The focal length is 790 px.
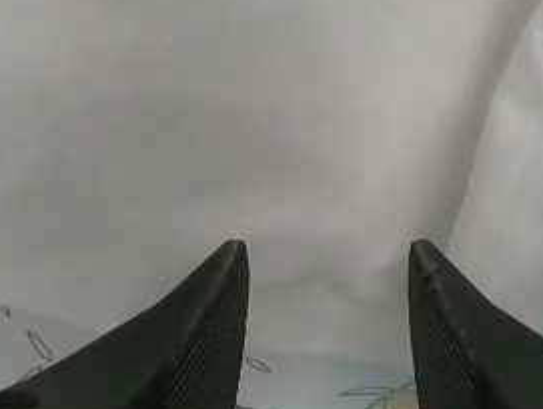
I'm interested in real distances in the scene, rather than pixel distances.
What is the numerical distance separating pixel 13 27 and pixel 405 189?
0.093m

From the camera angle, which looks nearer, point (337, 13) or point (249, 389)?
point (337, 13)

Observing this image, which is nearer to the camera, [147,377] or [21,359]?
[147,377]

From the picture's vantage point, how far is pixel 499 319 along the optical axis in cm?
10.2

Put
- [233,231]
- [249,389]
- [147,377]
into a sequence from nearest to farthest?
1. [147,377]
2. [233,231]
3. [249,389]

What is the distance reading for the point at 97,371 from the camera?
0.290 ft

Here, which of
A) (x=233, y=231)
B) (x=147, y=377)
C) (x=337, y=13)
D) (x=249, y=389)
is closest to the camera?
(x=147, y=377)

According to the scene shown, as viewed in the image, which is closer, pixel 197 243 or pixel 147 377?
pixel 147 377

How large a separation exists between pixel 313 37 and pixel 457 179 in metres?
0.050

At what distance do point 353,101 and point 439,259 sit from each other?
0.055m

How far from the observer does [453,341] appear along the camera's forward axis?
96mm

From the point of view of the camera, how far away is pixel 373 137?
178mm

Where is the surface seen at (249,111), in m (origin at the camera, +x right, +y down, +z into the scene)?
(-0.005, -0.021, 0.173)

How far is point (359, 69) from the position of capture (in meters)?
0.171

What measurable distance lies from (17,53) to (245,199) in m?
0.058

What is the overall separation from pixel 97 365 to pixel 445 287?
5.2cm

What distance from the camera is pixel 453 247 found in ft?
0.624

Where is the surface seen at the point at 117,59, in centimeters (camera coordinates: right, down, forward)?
(-3.2, -3.0, 16.5)

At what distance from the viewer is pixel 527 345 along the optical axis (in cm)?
9.3

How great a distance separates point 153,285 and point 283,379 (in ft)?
0.142

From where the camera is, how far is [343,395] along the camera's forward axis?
20.9 cm

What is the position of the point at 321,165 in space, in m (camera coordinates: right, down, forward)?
(0.012, -0.009, 0.180)

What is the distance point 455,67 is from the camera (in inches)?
6.80
